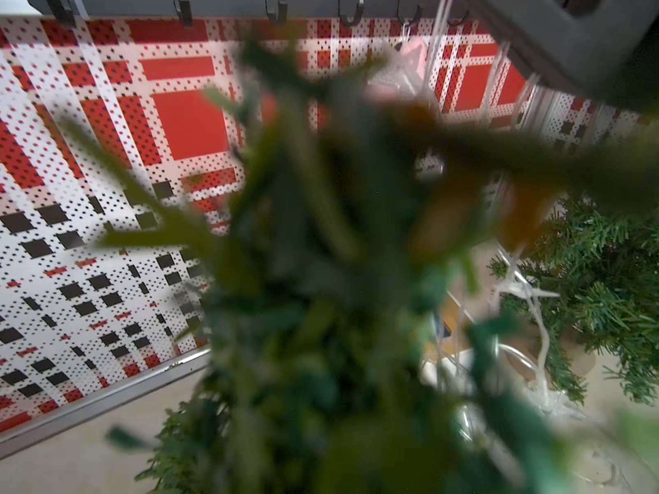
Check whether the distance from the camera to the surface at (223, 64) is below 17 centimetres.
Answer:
No
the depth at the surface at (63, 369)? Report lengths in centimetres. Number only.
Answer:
41.7
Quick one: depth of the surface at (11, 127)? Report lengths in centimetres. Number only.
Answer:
25.8
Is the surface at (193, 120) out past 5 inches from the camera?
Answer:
Yes
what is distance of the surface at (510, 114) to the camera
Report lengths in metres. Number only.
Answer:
0.588
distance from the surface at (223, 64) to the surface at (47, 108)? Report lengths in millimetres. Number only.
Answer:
168
